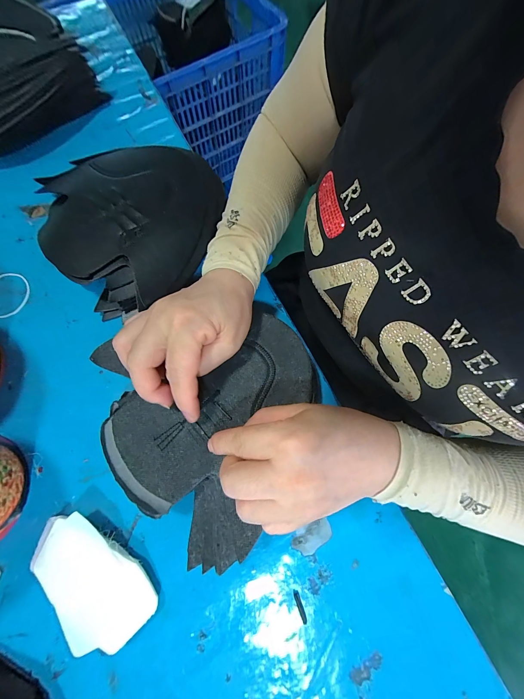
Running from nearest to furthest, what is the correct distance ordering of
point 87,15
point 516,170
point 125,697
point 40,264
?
point 516,170 → point 125,697 → point 40,264 → point 87,15

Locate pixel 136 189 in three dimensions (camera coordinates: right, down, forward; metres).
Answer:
(-0.139, -0.177, 0.286)

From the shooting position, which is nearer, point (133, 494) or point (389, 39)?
point (389, 39)

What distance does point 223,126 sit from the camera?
72.3 cm

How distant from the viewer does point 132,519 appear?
23.5 cm

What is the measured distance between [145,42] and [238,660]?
1266 mm

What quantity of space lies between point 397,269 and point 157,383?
186 mm

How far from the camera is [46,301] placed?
0.29m

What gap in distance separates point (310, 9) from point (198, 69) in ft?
6.54

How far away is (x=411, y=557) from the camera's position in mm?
226

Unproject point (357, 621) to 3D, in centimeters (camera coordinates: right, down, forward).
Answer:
(7.9, 22.3, 21.3)

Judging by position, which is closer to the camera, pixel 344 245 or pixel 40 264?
pixel 344 245

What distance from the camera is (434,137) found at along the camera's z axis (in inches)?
5.33

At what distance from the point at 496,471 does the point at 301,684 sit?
8.70 inches

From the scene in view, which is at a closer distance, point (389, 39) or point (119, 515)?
point (389, 39)

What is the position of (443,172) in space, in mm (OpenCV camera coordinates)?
(96, -93, 136)

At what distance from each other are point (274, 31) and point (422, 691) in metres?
1.07

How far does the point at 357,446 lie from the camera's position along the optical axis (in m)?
0.17

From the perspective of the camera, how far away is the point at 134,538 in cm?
23.0

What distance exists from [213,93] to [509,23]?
29.56 inches

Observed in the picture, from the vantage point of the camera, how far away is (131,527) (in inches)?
9.16

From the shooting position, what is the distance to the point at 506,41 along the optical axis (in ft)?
0.36

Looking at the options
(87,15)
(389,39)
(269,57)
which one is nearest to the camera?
(389,39)
